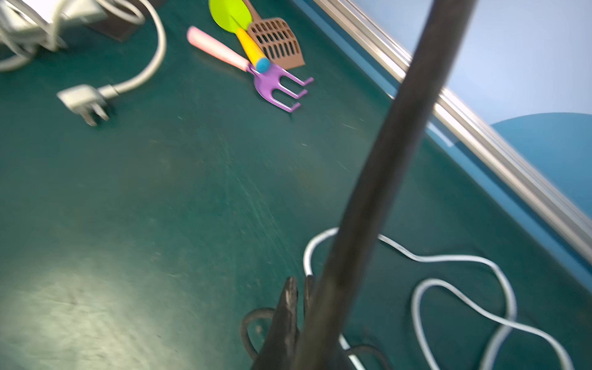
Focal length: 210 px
Question: 10 cm: is the spot at pixel (439, 351) farther than that from the camera?
Answer: Yes.

Question: farther from camera: the spot at pixel (168, 190) or the spot at pixel (174, 324)?
Answer: The spot at pixel (168, 190).

Question: Compare the spot at pixel (454, 302) with the spot at pixel (157, 226): which one is closer to the camera?
Answer: The spot at pixel (157, 226).

Question: Assess if the spot at pixel (311, 258) is at a larger distance from the camera than the spot at pixel (211, 44).
Answer: No.

Question: Distance, the spot at pixel (454, 302) to the spot at pixel (311, 258) in cm?
Answer: 22.8 cm.

